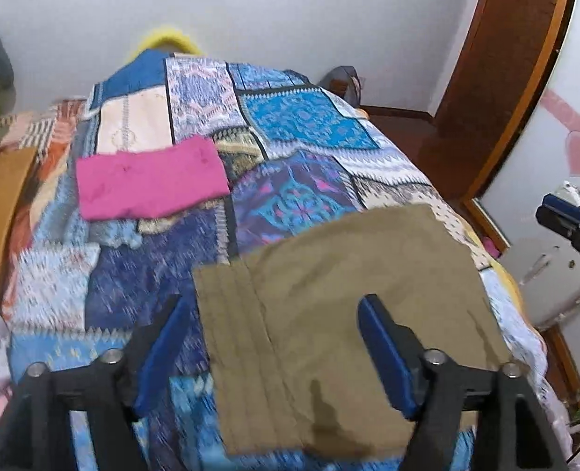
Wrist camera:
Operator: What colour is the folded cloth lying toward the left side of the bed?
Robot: Bright pink
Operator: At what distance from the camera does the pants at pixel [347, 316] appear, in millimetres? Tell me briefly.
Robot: 240 mm or so.
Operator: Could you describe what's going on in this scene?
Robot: A robot gripper is reaching over a surface covered with a colourful patchwork-patterned cloth. A khaki garment is spread out in front of it, with a folded pink cloth farther back. Pale walls and a brown wooden door are visible in the background.
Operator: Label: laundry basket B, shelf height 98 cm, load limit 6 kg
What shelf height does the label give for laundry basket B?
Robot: 98 cm
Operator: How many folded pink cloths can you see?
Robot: One
